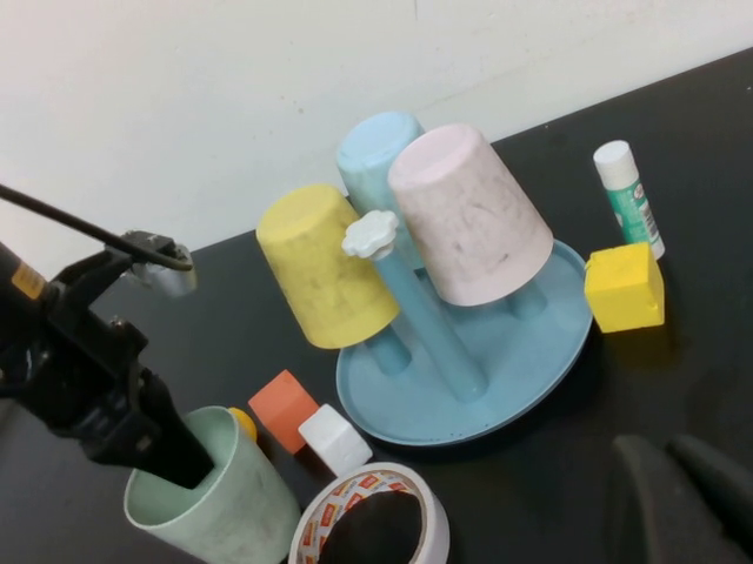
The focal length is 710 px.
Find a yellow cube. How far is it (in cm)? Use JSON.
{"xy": [624, 275], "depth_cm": 37.3}
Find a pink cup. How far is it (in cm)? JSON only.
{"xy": [485, 241], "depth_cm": 35.6}
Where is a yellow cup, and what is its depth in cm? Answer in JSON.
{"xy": [341, 302], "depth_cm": 38.3}
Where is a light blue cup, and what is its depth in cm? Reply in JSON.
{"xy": [372, 146], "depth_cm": 40.0}
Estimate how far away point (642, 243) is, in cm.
38.3
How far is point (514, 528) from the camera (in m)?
0.34
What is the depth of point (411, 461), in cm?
39.5
